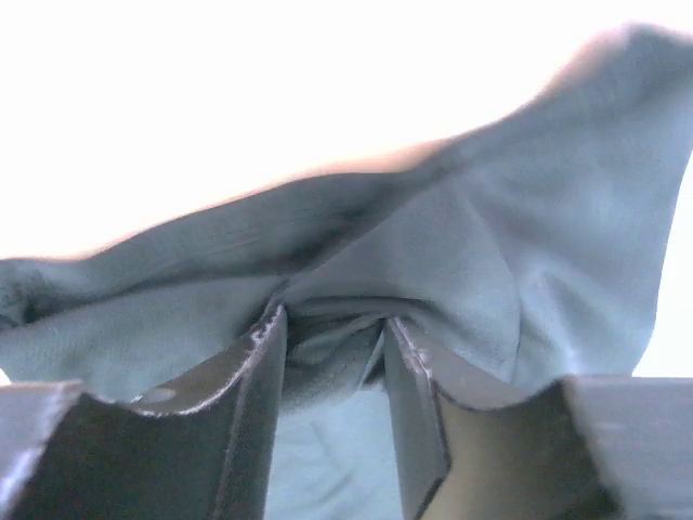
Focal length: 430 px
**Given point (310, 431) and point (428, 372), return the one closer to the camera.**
Point (428, 372)

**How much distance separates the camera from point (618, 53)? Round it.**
About 12 cm

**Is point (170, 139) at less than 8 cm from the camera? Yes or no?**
No

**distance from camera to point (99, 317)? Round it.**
About 14 cm

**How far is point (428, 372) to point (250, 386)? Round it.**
About 4 cm

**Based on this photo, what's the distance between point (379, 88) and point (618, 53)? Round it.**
About 7 cm

